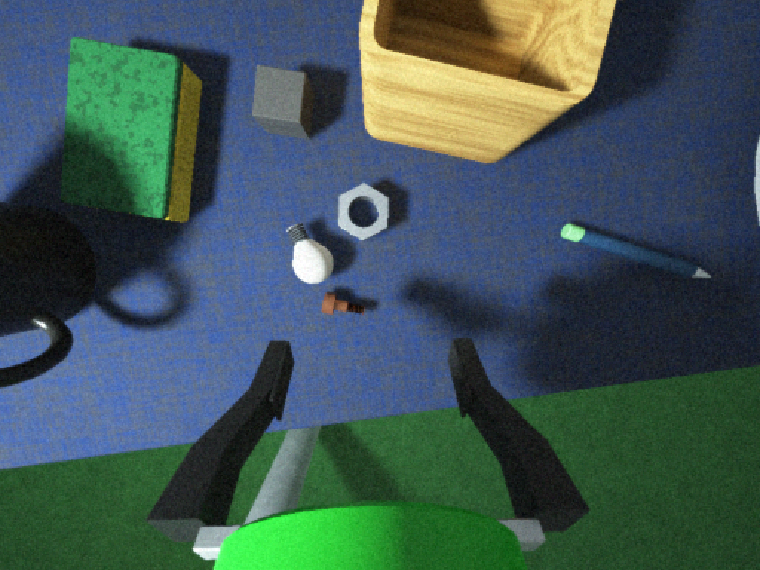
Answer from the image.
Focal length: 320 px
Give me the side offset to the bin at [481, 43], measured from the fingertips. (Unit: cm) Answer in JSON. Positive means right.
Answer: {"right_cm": 7.6}
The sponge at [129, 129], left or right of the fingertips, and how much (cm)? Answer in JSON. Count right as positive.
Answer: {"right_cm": -14.2}
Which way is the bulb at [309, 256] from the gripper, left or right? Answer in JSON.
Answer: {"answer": "left"}
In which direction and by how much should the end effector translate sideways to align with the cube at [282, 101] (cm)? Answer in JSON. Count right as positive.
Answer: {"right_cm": -5.1}
